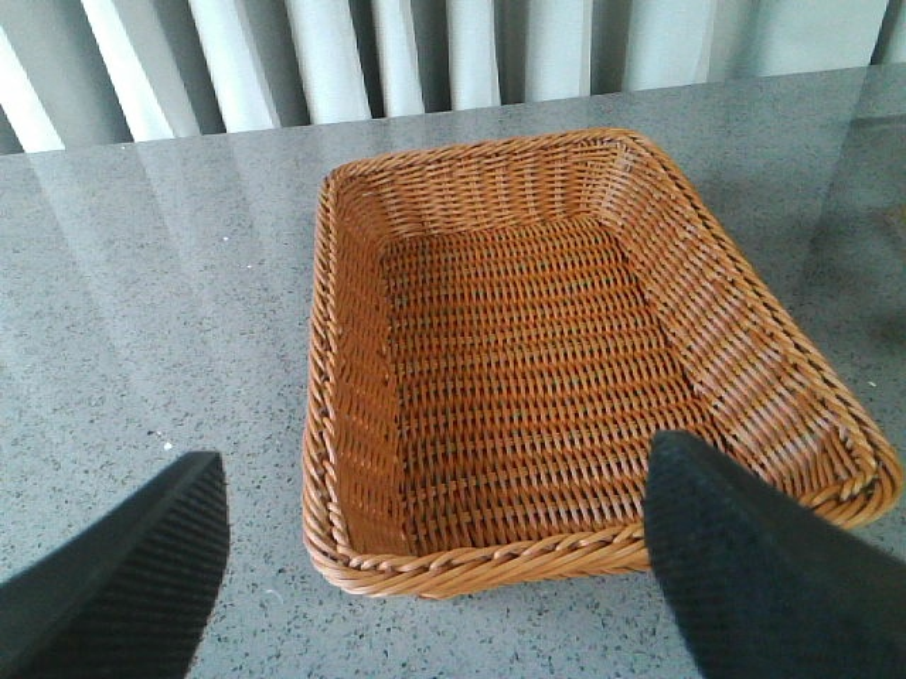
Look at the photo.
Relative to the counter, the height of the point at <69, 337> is 0.0cm.
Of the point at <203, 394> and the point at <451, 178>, the point at <451, 178> is higher.
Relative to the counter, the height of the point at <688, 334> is 2.5cm.
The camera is 30.5cm above the counter.
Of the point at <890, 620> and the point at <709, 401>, the point at <890, 620> is higher.
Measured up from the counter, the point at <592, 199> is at 2.4cm.
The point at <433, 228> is 1.5cm above the counter.
